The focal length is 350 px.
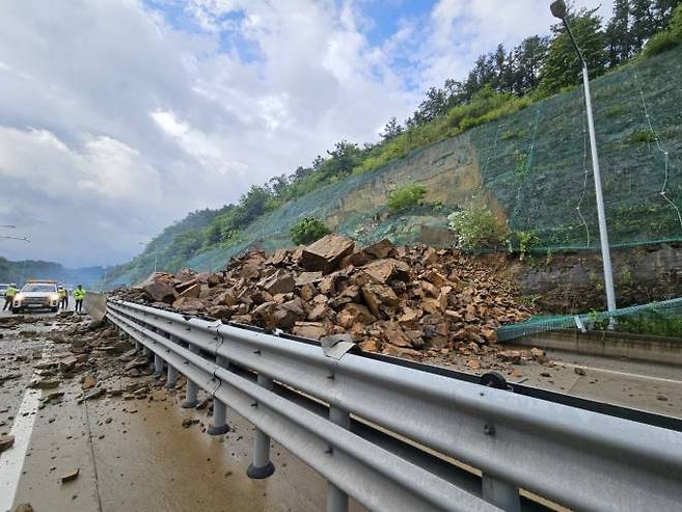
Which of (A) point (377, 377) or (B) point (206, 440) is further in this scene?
(B) point (206, 440)

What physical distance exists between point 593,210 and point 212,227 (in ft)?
245

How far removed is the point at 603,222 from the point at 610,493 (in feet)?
30.7

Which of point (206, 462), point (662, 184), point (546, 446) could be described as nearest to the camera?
point (546, 446)

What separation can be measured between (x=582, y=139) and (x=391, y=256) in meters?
11.5

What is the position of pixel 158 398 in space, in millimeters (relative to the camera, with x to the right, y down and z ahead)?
(-2035, 1582, 3922)

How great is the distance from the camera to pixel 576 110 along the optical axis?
17223 millimetres

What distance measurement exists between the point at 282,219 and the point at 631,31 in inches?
1819

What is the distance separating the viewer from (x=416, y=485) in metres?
1.19

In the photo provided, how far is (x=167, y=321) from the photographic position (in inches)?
162

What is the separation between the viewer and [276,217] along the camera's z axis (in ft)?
120

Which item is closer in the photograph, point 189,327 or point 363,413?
point 363,413

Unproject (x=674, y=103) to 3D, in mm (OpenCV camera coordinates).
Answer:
(12663, -5804, 13428)

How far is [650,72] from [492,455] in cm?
2228

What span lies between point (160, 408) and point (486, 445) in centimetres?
359

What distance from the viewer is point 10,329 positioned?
10139 millimetres

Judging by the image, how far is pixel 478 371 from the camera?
5.61 metres

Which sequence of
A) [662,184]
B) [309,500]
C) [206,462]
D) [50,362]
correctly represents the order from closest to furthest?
[309,500] → [206,462] → [50,362] → [662,184]

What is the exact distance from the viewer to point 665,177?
10228mm

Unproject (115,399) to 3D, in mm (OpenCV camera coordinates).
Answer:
(-2550, 1620, 3986)

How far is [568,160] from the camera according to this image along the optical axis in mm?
13961

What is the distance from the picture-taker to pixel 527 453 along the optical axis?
37.5 inches

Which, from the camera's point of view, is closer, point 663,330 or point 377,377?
point 377,377
